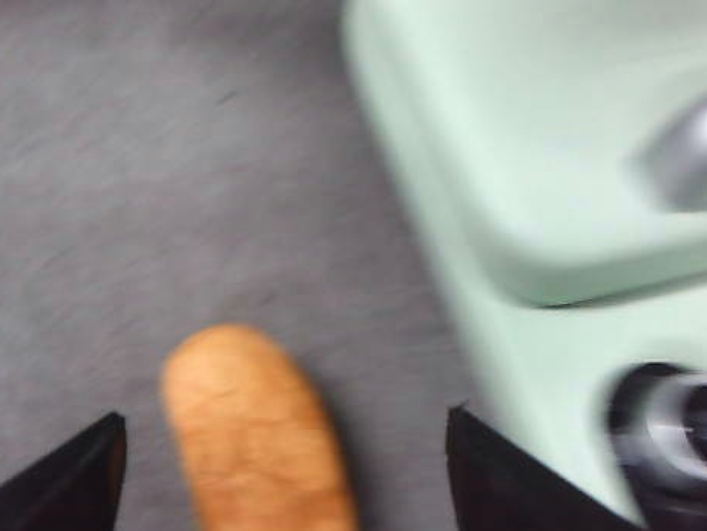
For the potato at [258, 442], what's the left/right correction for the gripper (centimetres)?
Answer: 0.9 left
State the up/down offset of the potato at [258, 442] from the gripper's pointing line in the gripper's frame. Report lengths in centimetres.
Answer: 6.1 down
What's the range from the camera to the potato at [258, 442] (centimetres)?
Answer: 22.2
